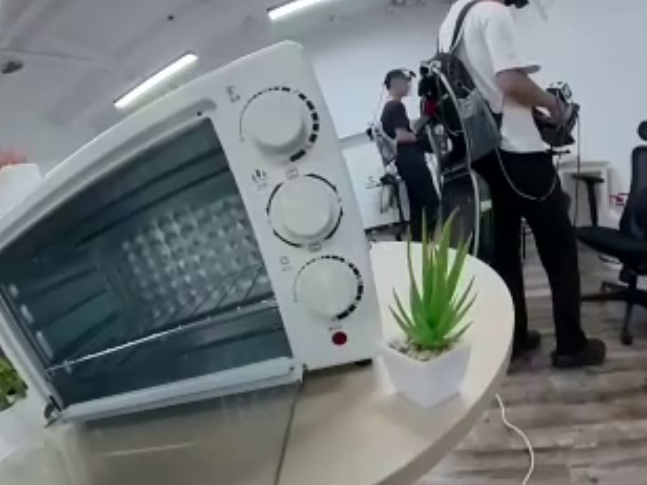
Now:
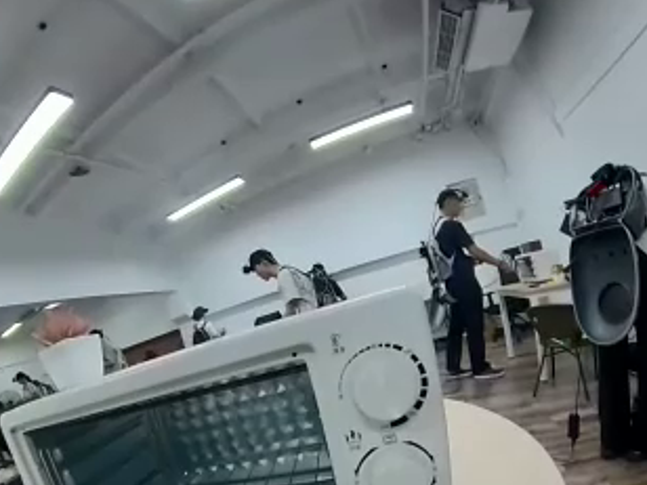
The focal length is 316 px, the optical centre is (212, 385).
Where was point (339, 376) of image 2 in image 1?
[238, 121]
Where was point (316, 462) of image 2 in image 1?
[265, 286]
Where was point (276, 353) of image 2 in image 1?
[182, 114]
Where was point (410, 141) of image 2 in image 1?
[382, 14]
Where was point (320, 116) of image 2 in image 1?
out of view
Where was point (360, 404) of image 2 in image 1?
[259, 138]
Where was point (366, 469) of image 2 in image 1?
[276, 205]
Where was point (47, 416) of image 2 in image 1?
out of view
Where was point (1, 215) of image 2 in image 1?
out of view
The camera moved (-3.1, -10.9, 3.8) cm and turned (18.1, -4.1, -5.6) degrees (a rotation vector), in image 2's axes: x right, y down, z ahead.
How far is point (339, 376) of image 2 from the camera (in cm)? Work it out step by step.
In image 1: (238, 121)
Lens distortion: too large to triangulate
Estimated depth ≈ 19.0 cm
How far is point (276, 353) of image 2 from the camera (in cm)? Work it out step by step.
In image 1: (182, 114)
Lens distortion: too large to triangulate
Estimated depth ≈ 20.4 cm
